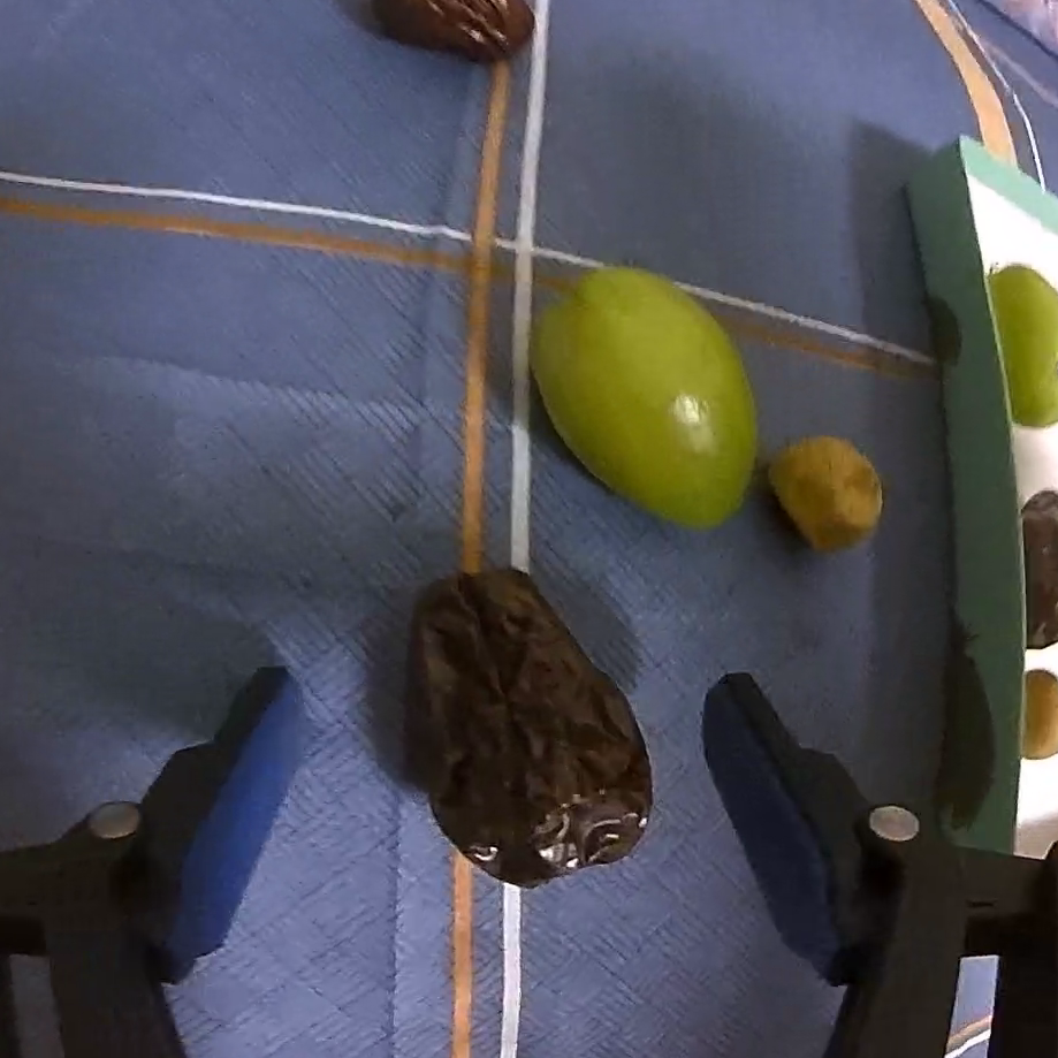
the green fruit near (645,389) how wide
Give it in m. Round it. Just the number.
0.05
How far is the dark wrinkled fruit near (530,753) from me, looking through this camera, in m? Round it. Just the number.
0.10
